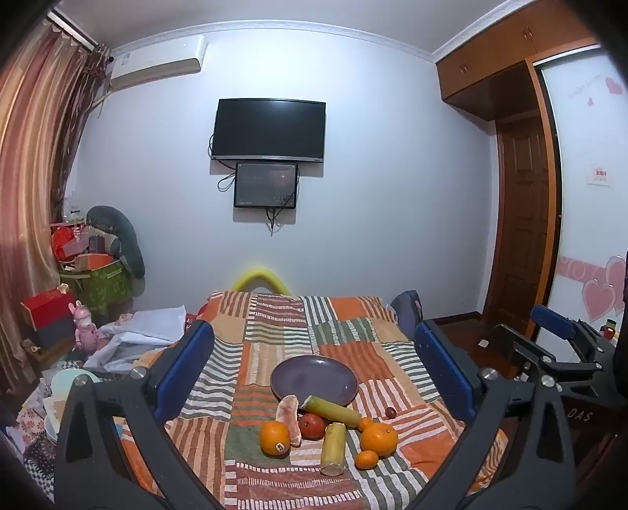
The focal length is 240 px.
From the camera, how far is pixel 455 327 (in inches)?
74.46

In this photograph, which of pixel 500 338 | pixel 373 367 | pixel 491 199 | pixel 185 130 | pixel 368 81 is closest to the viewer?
pixel 500 338

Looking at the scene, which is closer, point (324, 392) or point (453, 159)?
point (324, 392)

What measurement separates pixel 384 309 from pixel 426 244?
1.14m

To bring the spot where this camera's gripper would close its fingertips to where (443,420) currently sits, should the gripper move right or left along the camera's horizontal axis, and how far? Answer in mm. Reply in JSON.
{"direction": "right", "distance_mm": 259}

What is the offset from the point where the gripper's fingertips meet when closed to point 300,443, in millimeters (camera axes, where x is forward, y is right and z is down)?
(181, -25, 283)

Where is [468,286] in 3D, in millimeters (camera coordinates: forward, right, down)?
(1965, 1468, 321)

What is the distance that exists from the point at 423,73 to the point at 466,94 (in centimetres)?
44.1

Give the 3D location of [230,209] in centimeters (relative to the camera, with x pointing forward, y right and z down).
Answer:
(149.5, -55.3, -28.6)

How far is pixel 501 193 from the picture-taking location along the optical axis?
5.588 ft

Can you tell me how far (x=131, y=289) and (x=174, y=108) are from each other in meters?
1.38

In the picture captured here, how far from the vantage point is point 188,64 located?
1.16 metres

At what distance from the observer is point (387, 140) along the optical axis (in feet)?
5.22

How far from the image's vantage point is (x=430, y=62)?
1.52m

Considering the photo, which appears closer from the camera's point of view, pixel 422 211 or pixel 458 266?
pixel 422 211

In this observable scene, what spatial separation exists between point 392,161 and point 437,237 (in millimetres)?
708

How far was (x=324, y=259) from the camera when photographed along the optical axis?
1.66m

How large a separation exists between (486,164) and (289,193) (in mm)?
1910

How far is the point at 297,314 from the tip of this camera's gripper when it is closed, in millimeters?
728

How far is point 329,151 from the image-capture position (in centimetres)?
154.0

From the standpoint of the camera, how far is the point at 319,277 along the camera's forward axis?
1.68m

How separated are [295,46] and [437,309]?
8.246ft

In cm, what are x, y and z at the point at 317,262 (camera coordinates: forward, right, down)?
(165.8, 1.4, 6.5)

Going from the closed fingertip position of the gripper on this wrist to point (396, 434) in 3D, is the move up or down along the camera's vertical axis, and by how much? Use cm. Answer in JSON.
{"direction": "down", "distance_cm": 27.7}

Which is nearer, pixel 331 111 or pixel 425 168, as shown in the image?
pixel 331 111

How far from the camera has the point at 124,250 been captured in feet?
4.14

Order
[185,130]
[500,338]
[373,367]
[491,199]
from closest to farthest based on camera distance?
[500,338], [373,367], [185,130], [491,199]
